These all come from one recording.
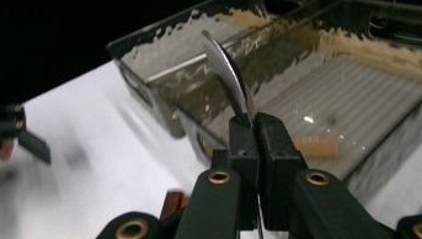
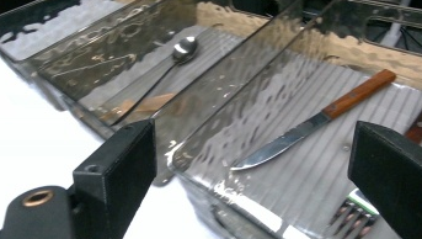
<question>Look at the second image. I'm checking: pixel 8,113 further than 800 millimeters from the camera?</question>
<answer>No</answer>
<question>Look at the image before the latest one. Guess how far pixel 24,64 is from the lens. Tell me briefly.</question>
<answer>Somewhere near 553 millimeters.</answer>
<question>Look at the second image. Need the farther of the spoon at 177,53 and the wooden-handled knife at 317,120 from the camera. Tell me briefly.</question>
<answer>The spoon sits farther back.</answer>
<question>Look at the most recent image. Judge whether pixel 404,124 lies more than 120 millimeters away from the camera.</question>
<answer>Yes</answer>
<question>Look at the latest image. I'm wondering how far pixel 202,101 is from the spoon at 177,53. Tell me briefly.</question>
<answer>roughly 150 millimeters</answer>
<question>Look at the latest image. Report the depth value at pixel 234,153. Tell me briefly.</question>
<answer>239 millimeters or so.</answer>
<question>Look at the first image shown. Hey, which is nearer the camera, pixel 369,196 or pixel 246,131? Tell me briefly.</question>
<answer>Pixel 246,131, it seems.</answer>
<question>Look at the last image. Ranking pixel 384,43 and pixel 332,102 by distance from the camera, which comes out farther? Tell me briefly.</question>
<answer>My answer is pixel 384,43.</answer>
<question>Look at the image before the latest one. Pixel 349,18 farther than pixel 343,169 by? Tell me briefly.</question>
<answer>My estimate is 97 millimeters.</answer>
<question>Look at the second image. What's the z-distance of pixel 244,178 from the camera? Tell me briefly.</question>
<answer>235 millimeters or so.</answer>
